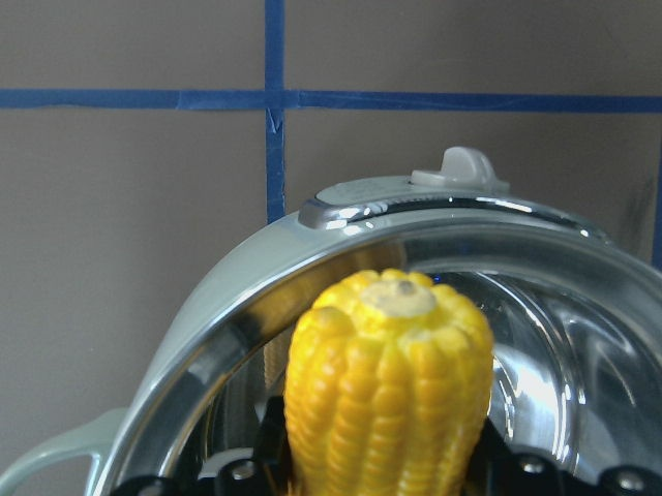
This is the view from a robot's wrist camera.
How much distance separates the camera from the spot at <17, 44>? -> Roughly 23.9 cm.
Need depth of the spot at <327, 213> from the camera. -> Its depth is about 15.7 cm.
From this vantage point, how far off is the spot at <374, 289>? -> Looks like 12.4 cm.
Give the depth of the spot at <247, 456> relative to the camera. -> The depth is 11.8 cm.
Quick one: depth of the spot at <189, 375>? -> Its depth is about 14.0 cm.
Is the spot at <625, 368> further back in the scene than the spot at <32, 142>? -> Nope.
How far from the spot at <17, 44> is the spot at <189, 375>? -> approx 20.8 cm
